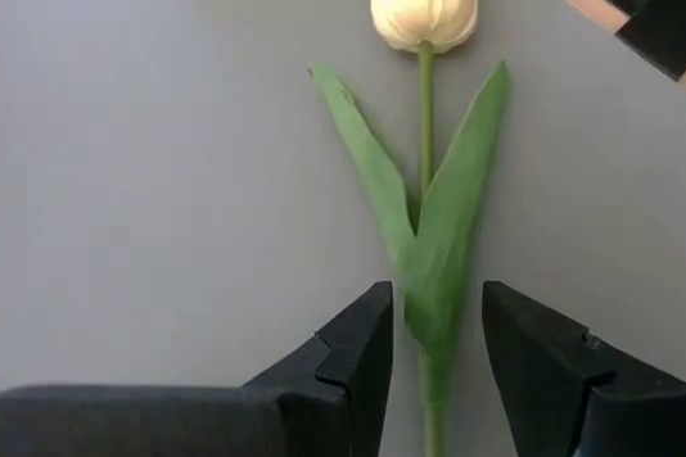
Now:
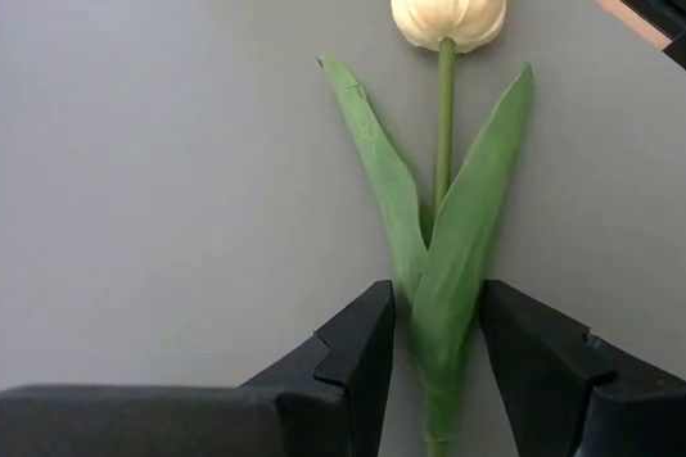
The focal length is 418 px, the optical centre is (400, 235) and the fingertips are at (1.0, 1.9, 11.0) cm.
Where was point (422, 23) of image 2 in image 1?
[400, 29]
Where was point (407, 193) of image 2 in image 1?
[395, 188]
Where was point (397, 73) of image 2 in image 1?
[380, 76]
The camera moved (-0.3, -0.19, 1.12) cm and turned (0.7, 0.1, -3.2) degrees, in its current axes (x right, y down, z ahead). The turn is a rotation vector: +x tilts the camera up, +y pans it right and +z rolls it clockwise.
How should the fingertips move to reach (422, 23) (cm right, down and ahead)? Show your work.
Match in image 1: (400, 29)
Lens distortion: small
With the camera's turn undone = (400, 29) rotated by (-0.7, -0.1, 3.2) degrees = (411, 36)
Shift in y = 36 - 23 = 13 px
Pixels from centre = 36 - 235 = -199 px
Depth = (focal length * move down - pixels from centre * move ahead) / shift = (418 * (-0.19) - (-199) * 1.12) / 13 = (-79.42 - (-222.88)) / 13 = 143.46 / 13 = 11.0 cm
Right of the camera = (x - centre x) * depth / focal length = (422 - 400) * 11.0 / 418 = 0.6 cm
Down from the camera = (y - centre y) * depth / focal length = (23 - 235) * 11.0 / 418 = -5.6 cm
From the fingertips = (right, down, depth) - fingertips = (0.6, -5.6, 11.0) - (1.0, 1.9, 11.0) = (-0.4, -7.5, 0.0) cm
Is that point where the fingertips would close? no
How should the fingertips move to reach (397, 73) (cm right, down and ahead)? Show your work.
Match in image 1: (380, 76)
Lens distortion: small
With the camera's turn undone = (380, 76) rotated by (-0.7, -0.1, 3.2) degrees = (388, 81)
Shift in x = 388 - 397 = -9 px, too small to triangulate
Depth ≈ 12.7 cm
Right of the camera = (x - centre x) * depth / focal length = (397 - 400) * 12.7 / 418 = -0.1 cm
Down from the camera = (y - centre y) * depth / focal length = (73 - 235) * 12.7 / 418 = -4.9 cm
From the fingertips = (right, down, depth) - fingertips = (-0.1, -4.9, 12.7) - (1.0, 1.9, 11.0) = (-1.1, -6.8, 1.7) cm
Is that point where the fingertips would close? no
